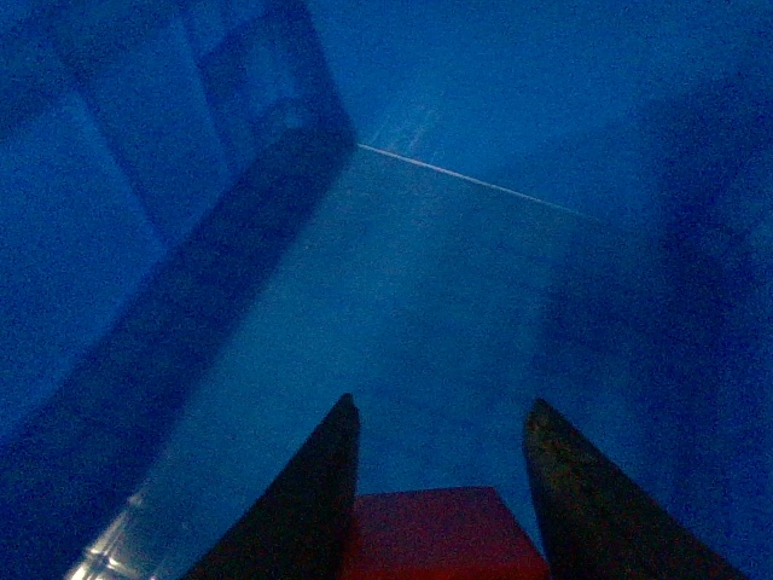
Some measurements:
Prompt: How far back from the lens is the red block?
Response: 7.8 cm from the camera.

